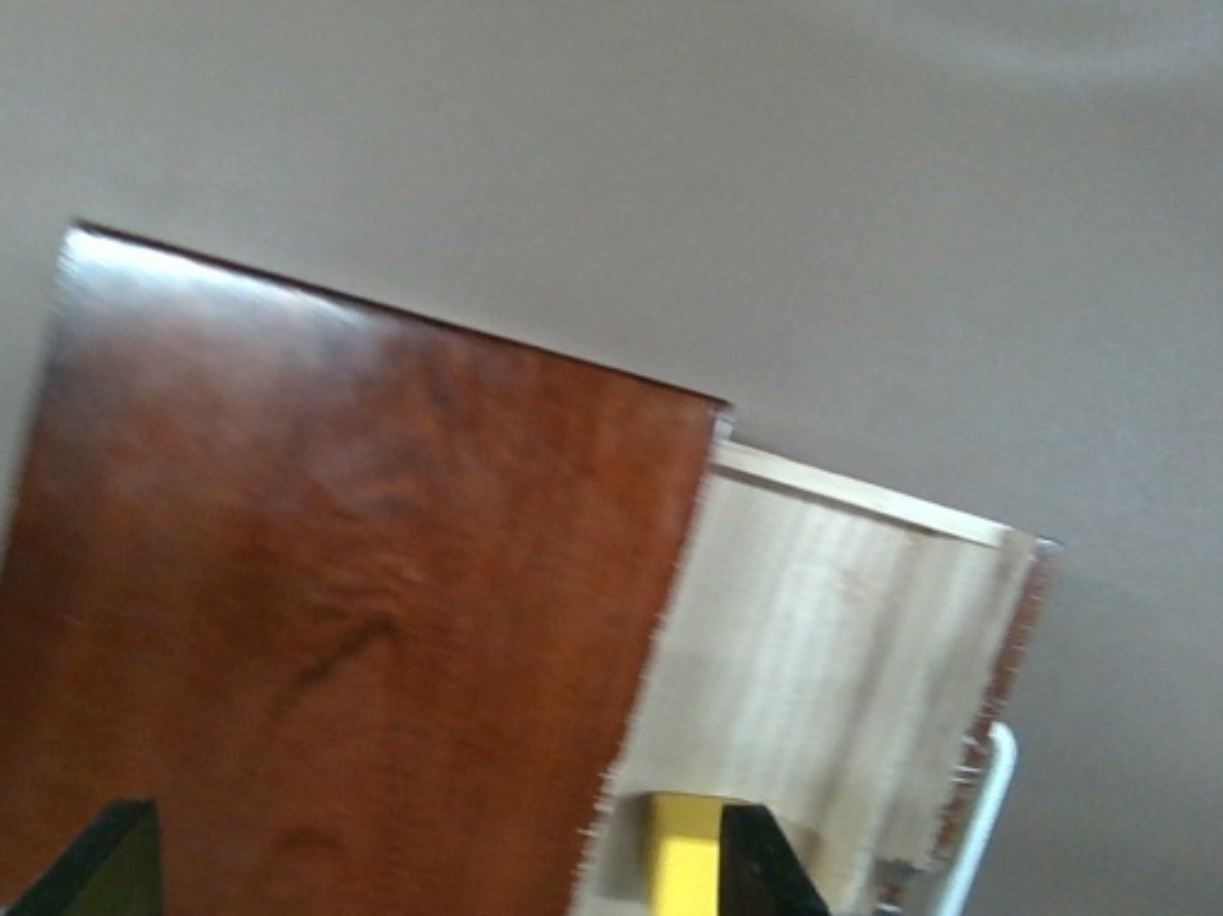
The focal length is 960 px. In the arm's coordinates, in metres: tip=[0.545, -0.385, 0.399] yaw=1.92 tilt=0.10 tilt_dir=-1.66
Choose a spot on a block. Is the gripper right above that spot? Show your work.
Block: pixel (686, 870)
Spot straight below the gripper: (517, 635)
Offset right in the image ≈ 0.066 m
Offset up in the image ≈ -0.107 m
Image right, in the arm's axes = (cos(yaw), sin(yaw)) = (cos(1.92), sin(1.92)) = (-0.342, 0.940)
Image up, in the arm's axes = (-sin(yaw), cos(yaw)) = (-0.940, -0.342)
Move = offset right × image right + offset up × image up = 0.066 × (-0.342, 0.940) + (-0.107) × (-0.940, -0.342) = (0.078, 0.099) m
Target = tip + move = (0.545, -0.385) + (0.078, 0.099) = (0.623, -0.286) m
Distance to move = √(0.078² + 0.099²) = 0.126 m
Lined up (within 0.02 m)? 0.126 ≥ 0.02, so no
